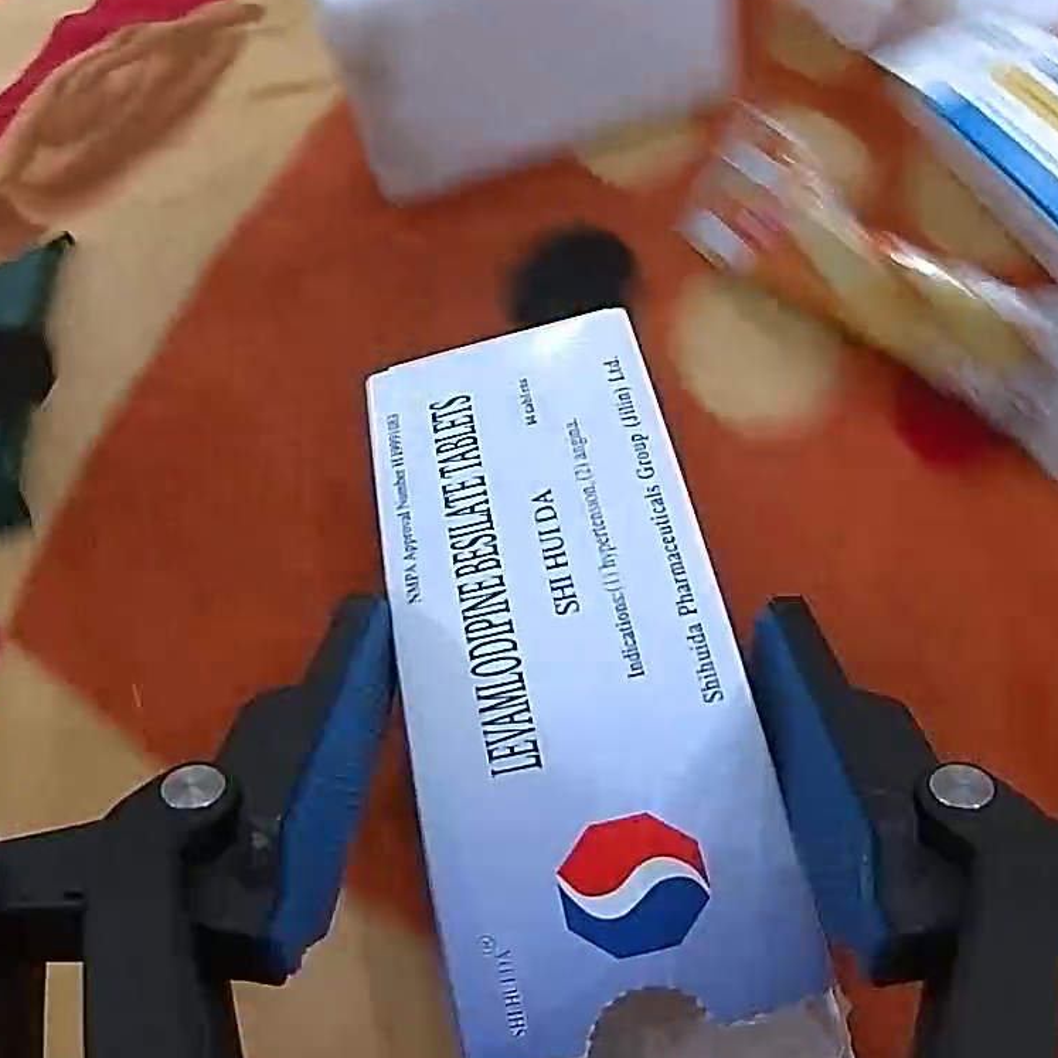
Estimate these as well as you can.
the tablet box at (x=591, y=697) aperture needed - 4.3 centimeters.
